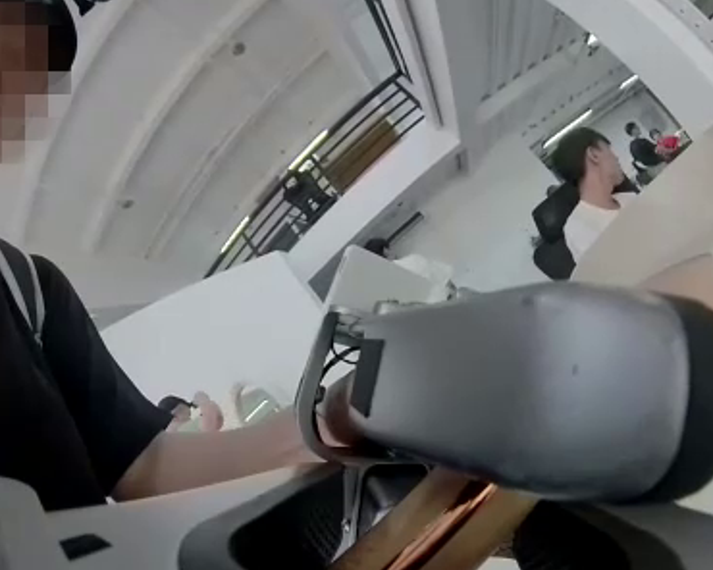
### Can you estimate how far the surface at (x=444, y=187) is from the surface at (x=401, y=124)? [m] Use a full sentence.
The vector from the surface at (x=401, y=124) to the surface at (x=444, y=187) has a length of 1.20 m.

### Depth-wise, the surface at (x=444, y=187) or the surface at (x=397, y=79): which comes first? Use a full sentence.
When the surface at (x=444, y=187) and the surface at (x=397, y=79) are compared by distance to the camera, the closer is the surface at (x=397, y=79).

### what is distance between the surface at (x=359, y=87) and the surface at (x=284, y=81)
[m] Use a full sentence.
The distance separating the surface at (x=359, y=87) and the surface at (x=284, y=81) is roughly 1.52 m.

### the camera and the surface at (x=261, y=120) less than 3 m apart? Reply YES or NO.
NO

